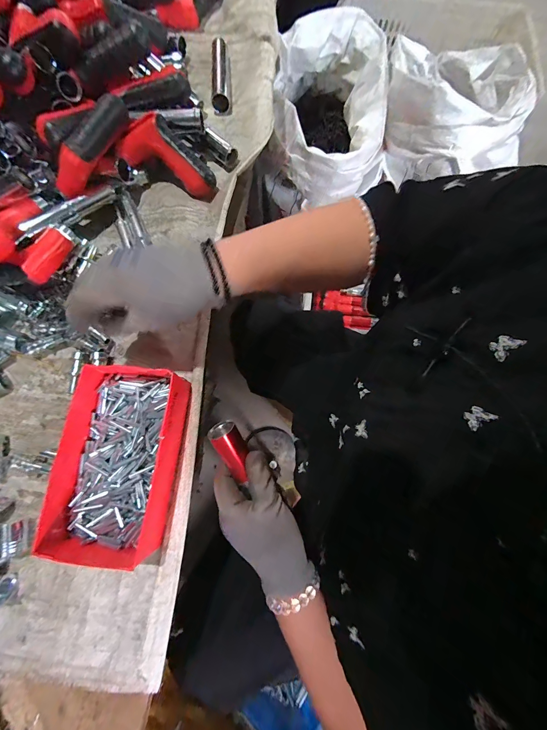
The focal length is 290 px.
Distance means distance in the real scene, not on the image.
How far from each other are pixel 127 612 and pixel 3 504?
0.610 feet

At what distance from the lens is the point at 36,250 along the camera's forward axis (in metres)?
0.36

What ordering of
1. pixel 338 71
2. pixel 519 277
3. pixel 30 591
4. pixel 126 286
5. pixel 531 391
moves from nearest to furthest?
pixel 531 391 → pixel 519 277 → pixel 126 286 → pixel 30 591 → pixel 338 71

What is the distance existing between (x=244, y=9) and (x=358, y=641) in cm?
88.2

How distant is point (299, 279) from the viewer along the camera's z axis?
0.32 m

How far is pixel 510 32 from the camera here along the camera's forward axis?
101.2 centimetres

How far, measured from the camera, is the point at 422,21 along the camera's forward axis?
3.514 ft

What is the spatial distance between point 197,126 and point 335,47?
0.58 metres

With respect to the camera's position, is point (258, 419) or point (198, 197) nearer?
point (198, 197)

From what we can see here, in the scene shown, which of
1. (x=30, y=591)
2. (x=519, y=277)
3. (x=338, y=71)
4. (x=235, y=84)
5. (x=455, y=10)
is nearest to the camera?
(x=519, y=277)

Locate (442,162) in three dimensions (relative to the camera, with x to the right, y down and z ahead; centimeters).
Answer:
(37.4, -45.0, 64.5)

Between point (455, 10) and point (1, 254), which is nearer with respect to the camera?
point (1, 254)

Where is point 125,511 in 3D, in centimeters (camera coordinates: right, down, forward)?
(-15.8, 15.6, 31.0)

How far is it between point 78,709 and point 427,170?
1035 mm

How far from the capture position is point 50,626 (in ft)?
1.00

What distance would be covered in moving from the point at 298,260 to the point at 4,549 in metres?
0.43

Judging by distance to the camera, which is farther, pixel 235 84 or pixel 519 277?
pixel 235 84

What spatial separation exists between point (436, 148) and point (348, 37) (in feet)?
1.17

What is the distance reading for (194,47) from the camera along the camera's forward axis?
1.641 feet

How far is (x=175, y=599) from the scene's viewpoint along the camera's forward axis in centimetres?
30.5

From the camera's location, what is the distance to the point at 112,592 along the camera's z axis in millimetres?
313

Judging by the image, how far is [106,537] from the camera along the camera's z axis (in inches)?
12.09

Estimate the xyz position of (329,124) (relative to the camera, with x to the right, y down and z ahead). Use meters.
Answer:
(0.156, -0.672, 0.814)
